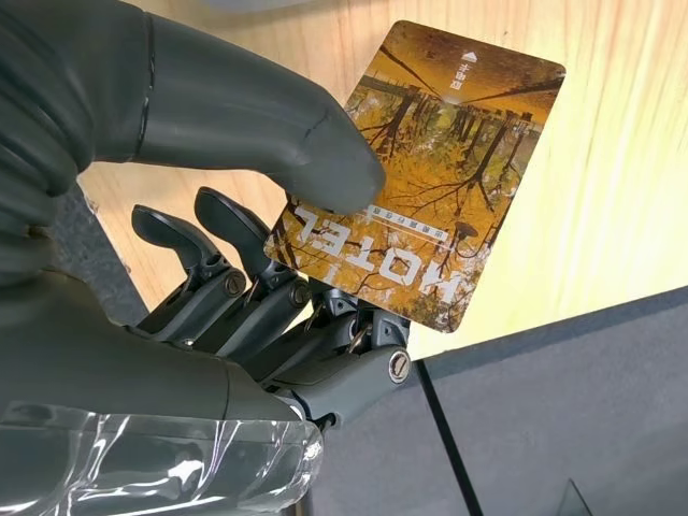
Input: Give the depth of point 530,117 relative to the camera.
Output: 130 millimetres
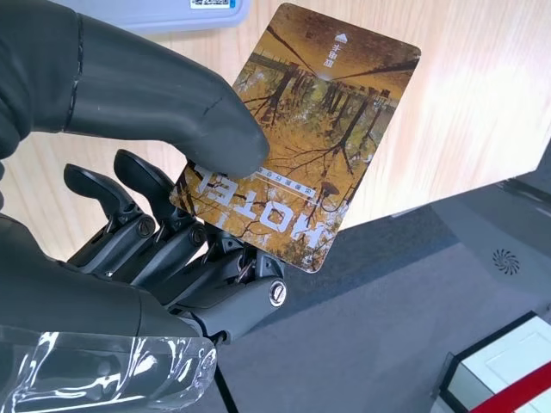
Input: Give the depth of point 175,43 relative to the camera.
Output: 210 millimetres
